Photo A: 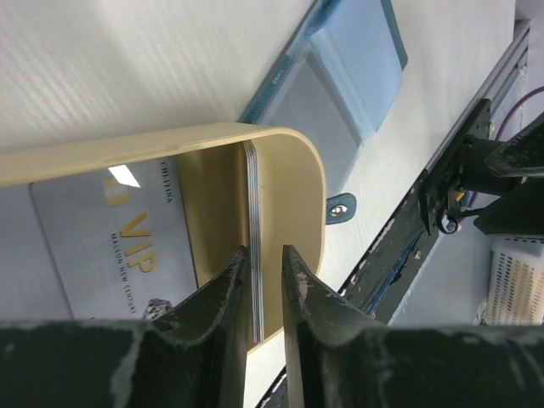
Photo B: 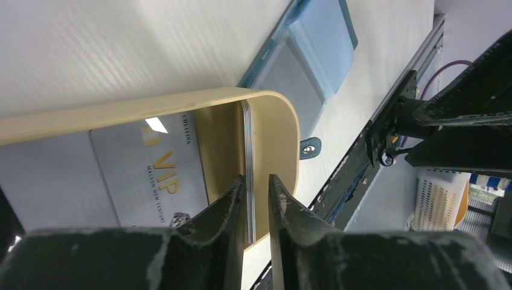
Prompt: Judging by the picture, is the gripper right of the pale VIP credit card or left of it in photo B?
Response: right

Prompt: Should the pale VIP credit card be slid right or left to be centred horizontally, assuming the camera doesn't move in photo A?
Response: right

